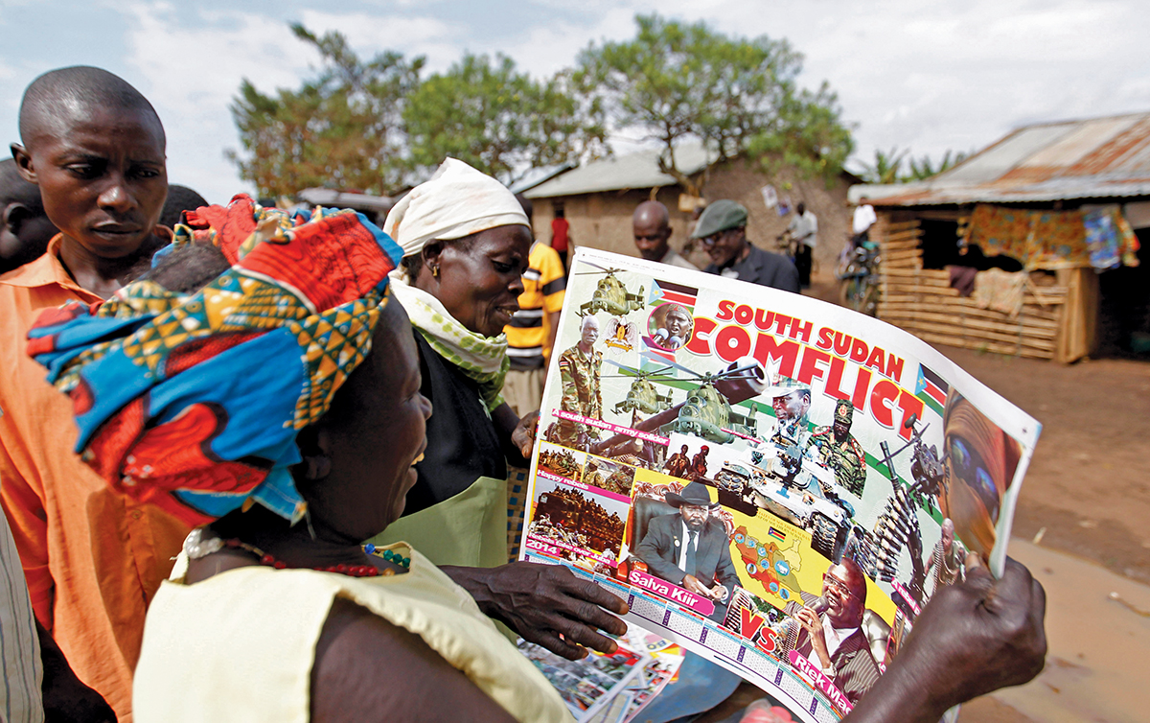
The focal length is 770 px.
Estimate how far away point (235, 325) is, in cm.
58.2
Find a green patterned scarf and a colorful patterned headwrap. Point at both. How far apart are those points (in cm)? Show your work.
Green patterned scarf: at (455, 339), depth ≈ 110.9 cm
Colorful patterned headwrap: at (220, 358), depth ≈ 57.9 cm
Gap in the image plane ≈ 9.9 cm
Depth gap = 110.9 - 57.9 = 53.0 cm
Distance = √(gap in the image plane² + depth gap²) = √(9.9² + 53.0²) = 53.9 cm
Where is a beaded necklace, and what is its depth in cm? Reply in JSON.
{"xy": [266, 560], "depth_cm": 68.6}
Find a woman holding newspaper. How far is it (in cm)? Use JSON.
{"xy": [473, 410], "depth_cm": 114.0}
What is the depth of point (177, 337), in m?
0.576
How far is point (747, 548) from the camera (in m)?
0.921
